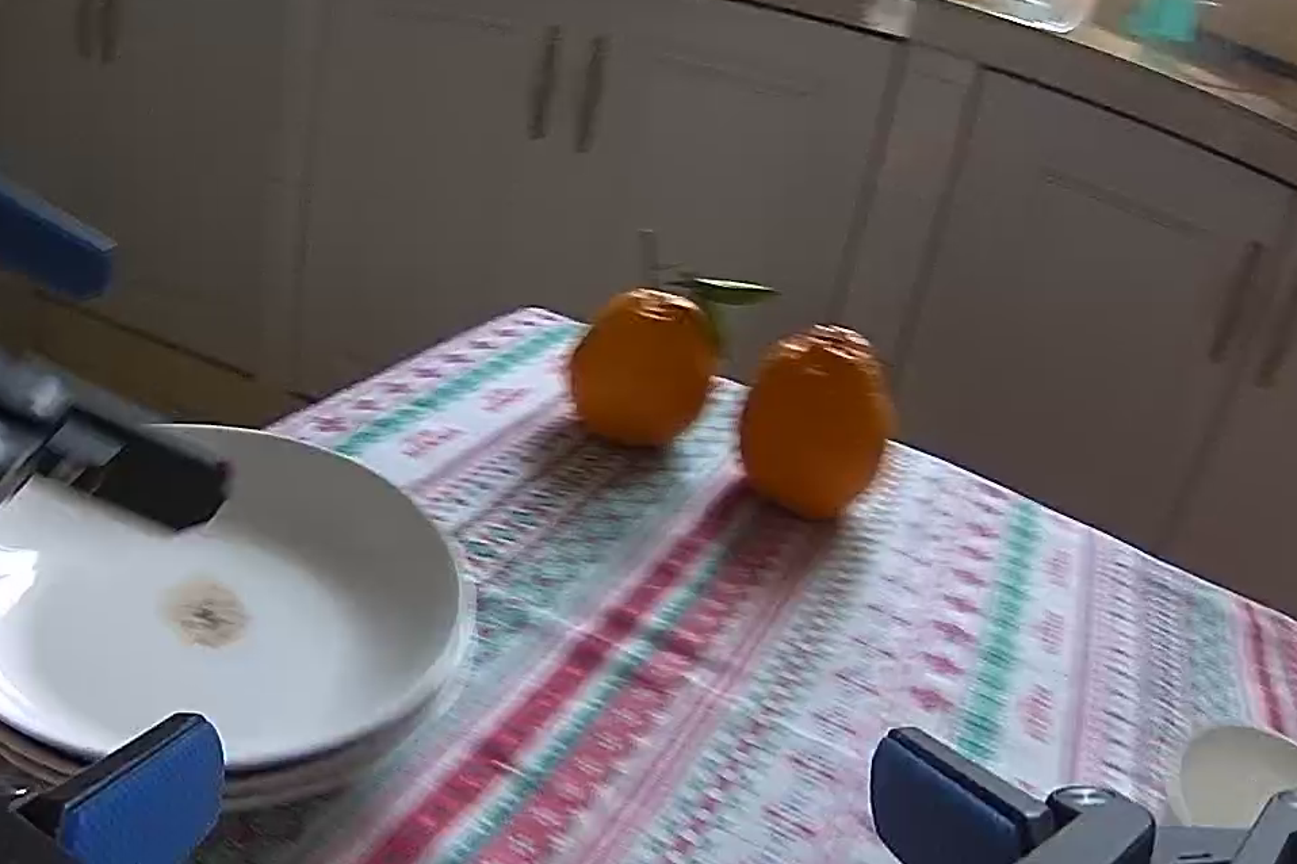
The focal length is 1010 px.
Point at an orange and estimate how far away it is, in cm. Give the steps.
Pixel: (814, 415)
Edge pixels: (784, 506), (852, 332)
Apparent size = √((852 − 784)² + (506 − 332)²) = 187 px
True size ≈ 9.2 cm
Distance = focal length × true size / apparent size = 1010 × 9.2 / 187 = 49.7 cm
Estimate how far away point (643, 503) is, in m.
0.48
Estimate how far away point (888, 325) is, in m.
1.09
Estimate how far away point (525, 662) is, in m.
0.37
